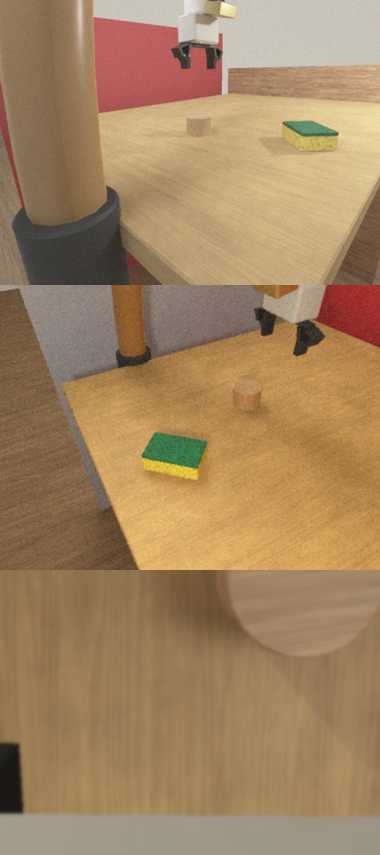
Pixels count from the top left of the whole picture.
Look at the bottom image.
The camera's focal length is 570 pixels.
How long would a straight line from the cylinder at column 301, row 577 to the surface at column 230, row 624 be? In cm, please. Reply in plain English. Best guess: 4.8 cm.
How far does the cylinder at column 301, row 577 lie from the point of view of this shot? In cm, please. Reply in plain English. The camera is 19.3 cm from the cylinder at column 301, row 577.
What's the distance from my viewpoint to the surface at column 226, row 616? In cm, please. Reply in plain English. It's 23.5 cm away.
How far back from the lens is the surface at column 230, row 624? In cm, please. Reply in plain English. Maybe 23.6 cm.
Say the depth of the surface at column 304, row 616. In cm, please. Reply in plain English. The depth is 19.8 cm.
